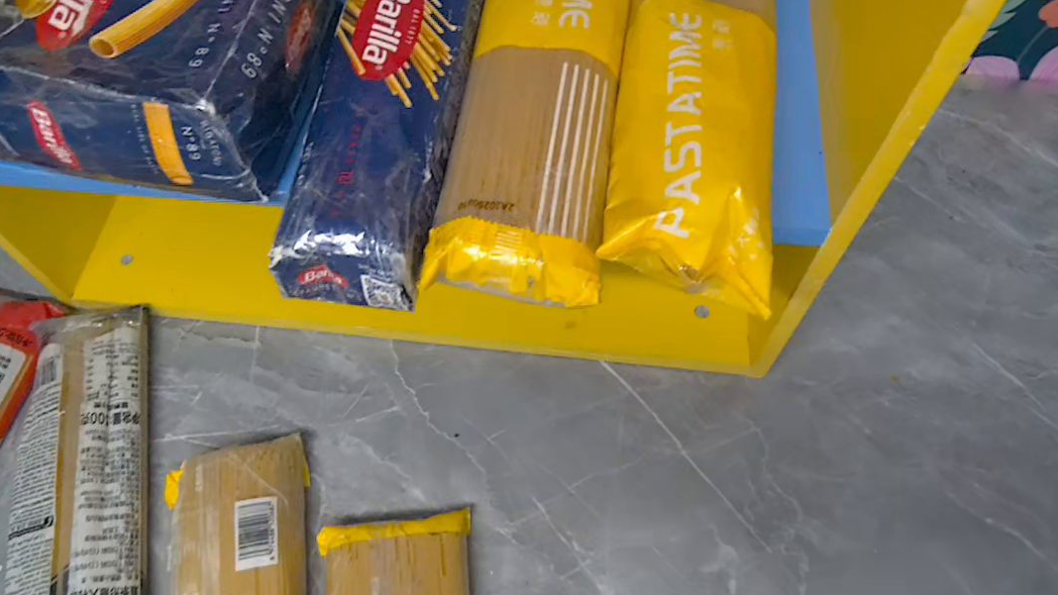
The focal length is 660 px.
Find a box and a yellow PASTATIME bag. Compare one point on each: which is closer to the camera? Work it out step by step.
Box: at (103, 34), depth: about 31.8 cm
Yellow PASTATIME bag: at (519, 211), depth: about 28.7 cm
Compare the depths: 28.7 < 31.8
Closer to the camera: yellow PASTATIME bag
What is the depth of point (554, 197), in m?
0.29
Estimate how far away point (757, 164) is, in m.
0.28
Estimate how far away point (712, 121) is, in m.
0.28
